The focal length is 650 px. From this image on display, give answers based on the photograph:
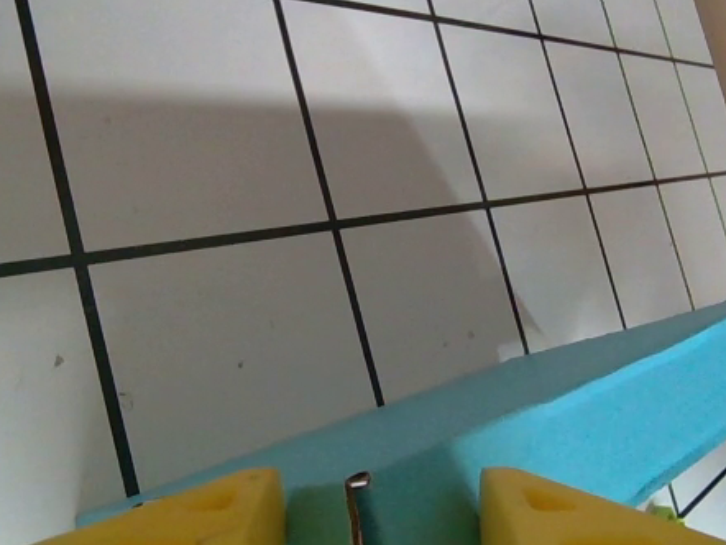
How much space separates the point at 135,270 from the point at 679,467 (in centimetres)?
15.9

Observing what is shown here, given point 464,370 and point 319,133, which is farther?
point 464,370

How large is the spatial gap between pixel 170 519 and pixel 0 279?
13.3 cm

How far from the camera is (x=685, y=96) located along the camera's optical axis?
53.0 centimetres

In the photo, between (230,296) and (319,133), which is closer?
(230,296)

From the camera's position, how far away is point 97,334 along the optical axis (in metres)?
0.19

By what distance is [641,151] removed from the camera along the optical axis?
1.484 feet

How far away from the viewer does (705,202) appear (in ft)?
1.66

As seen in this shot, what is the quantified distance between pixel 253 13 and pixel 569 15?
25.8cm

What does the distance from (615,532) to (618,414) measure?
0.196 feet

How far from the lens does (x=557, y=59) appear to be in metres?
0.40

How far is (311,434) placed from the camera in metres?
0.23

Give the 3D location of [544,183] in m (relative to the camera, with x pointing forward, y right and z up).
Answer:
(0.364, 0.102, 0.050)

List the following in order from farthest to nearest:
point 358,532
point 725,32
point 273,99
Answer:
point 725,32
point 273,99
point 358,532

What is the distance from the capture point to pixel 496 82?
355mm

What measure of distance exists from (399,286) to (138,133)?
120mm

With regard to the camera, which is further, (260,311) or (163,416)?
(260,311)

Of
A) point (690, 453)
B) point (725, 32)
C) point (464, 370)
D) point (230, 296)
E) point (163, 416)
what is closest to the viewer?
point (690, 453)

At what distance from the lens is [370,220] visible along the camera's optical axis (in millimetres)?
272

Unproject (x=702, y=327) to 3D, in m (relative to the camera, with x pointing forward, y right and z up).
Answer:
(0.160, 0.084, -0.014)

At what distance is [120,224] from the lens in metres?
0.20

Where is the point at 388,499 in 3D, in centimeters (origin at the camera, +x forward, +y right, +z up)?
(8.4, 0.3, -2.9)

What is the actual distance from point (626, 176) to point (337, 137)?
0.24 m
